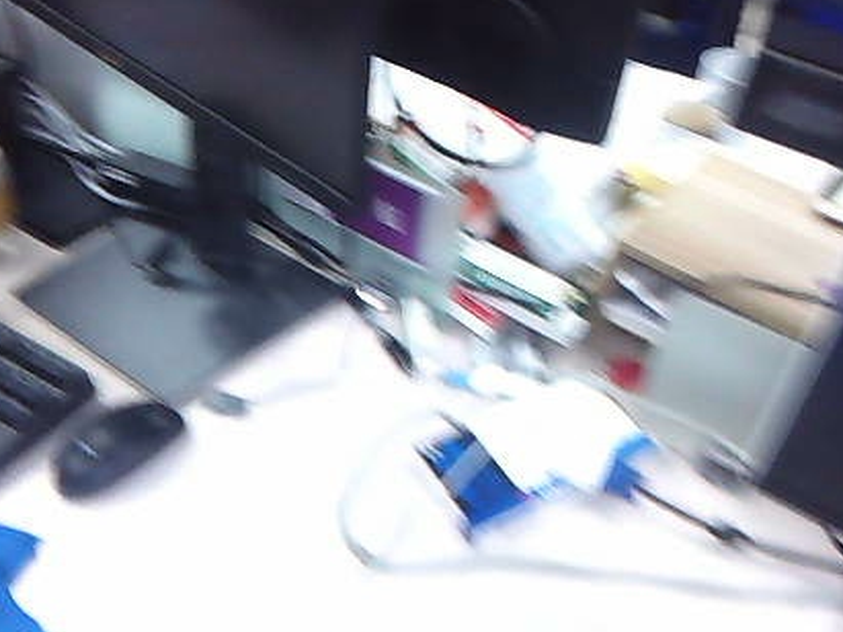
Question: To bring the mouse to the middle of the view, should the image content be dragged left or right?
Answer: Right.

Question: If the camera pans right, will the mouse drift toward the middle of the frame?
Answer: No.

